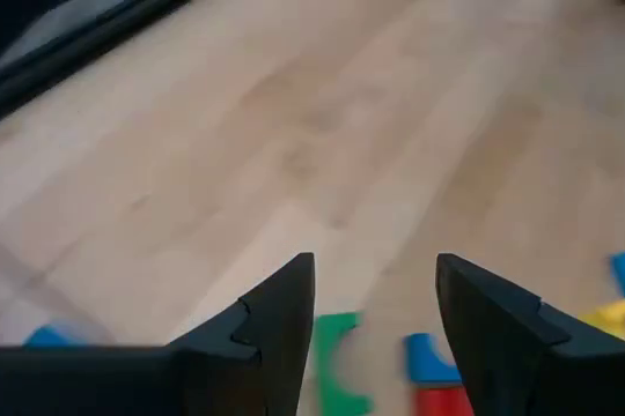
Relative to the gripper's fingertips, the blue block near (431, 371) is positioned 47 mm to the right, 120 mm down and 91 mm forward.
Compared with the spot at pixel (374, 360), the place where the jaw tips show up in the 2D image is higher.
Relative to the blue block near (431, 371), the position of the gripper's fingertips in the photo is higher.
